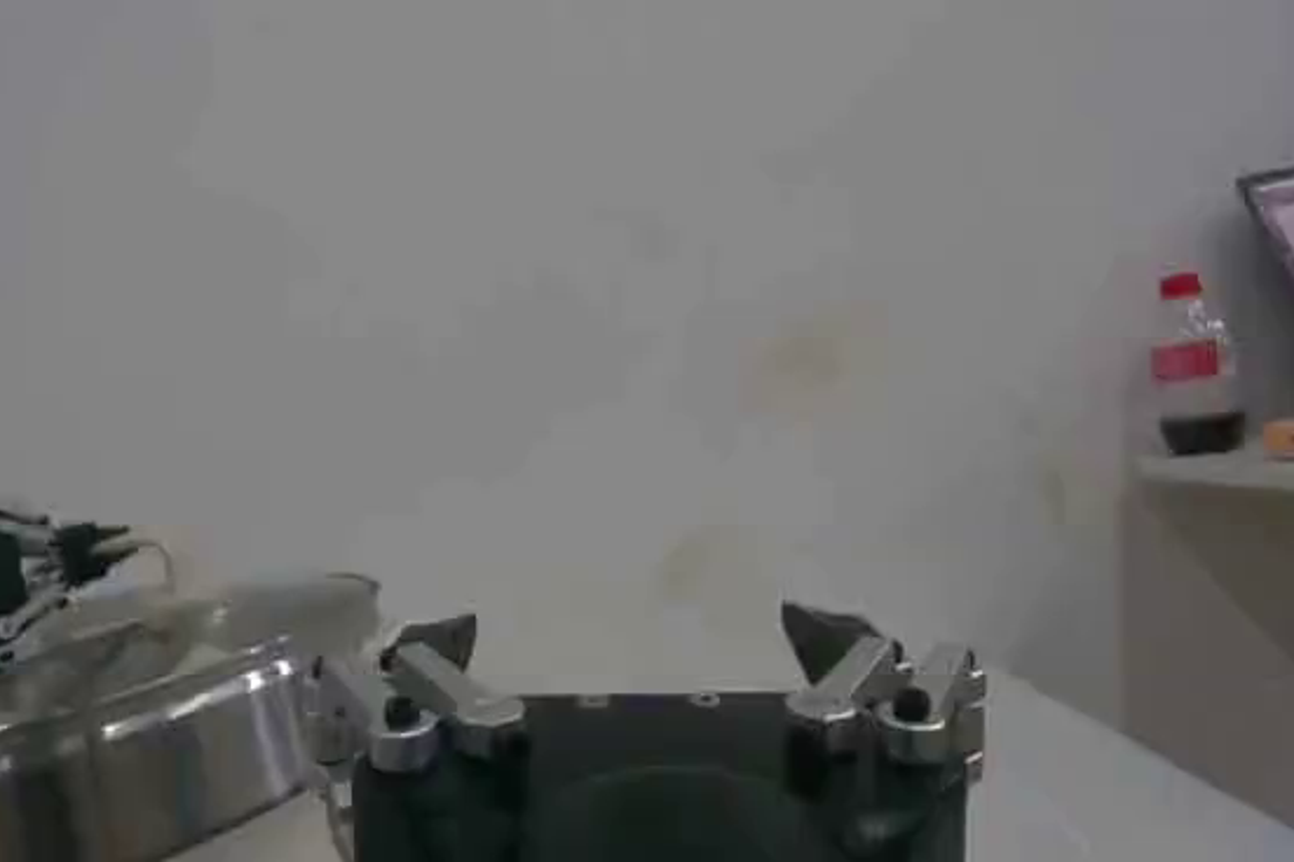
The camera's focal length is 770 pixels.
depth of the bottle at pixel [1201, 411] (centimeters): 69.6
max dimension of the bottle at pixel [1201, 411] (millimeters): 167
